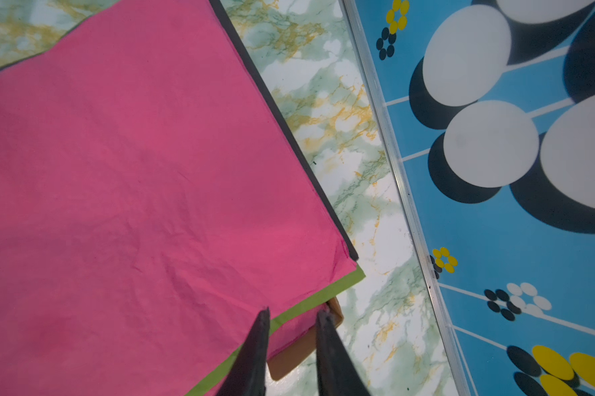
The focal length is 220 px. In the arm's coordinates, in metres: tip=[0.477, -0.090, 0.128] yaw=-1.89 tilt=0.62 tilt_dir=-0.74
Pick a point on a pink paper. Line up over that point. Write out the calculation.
Pink paper: pixel (128, 174)
Going straight down, the gripper lands at: (265, 283)
Error right in the image: about -0.084 m
Error up in the image: about 0.066 m
Image right, in the arm's axes = (cos(yaw), sin(yaw)) = (cos(-1.89), sin(-1.89)) = (-0.314, -0.949)
Image up, in the arm's axes = (-sin(yaw), cos(yaw)) = (0.949, -0.314)
Move = error right * image right + error up * image up = -0.084 * (-0.314, -0.949) + 0.066 * (0.949, -0.314) = (0.089, 0.059) m
Target = tip + move = (0.477, -0.090) + (0.089, 0.059) = (0.566, -0.031) m
Distance to move = sqrt(0.089^2 + 0.059^2) = 0.107 m
Lined up before moving (within 0.02 m)? 0.107 >= 0.02, so no
